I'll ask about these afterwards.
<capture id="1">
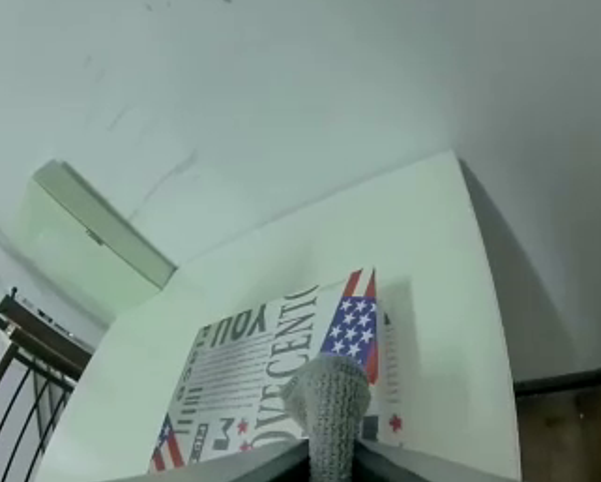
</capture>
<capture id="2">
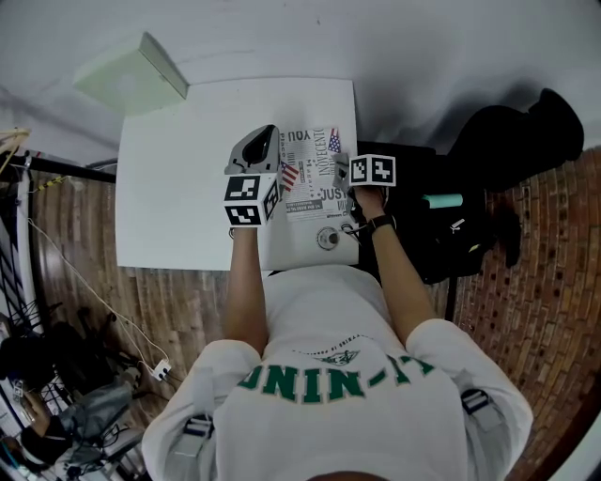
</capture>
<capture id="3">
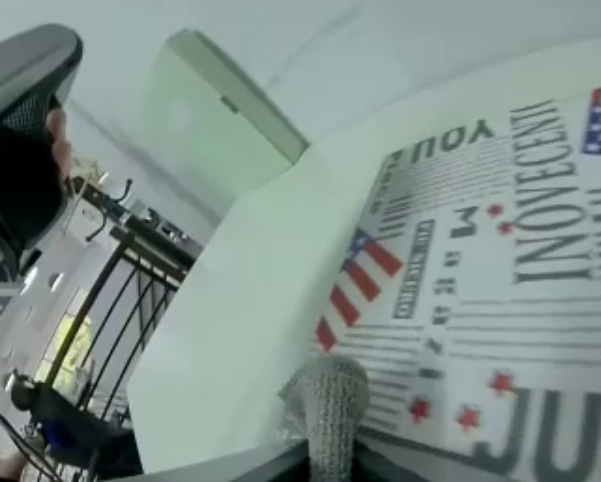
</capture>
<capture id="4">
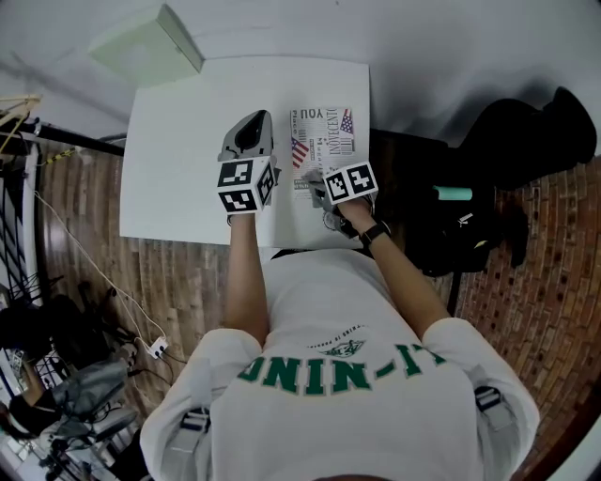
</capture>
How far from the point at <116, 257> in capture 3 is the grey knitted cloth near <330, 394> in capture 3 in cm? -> 295.5 cm
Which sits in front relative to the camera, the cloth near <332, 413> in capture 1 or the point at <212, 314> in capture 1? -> The cloth near <332, 413> in capture 1
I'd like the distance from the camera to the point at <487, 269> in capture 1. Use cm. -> 15.4 cm
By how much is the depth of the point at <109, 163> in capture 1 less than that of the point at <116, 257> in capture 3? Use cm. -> 204.2 cm
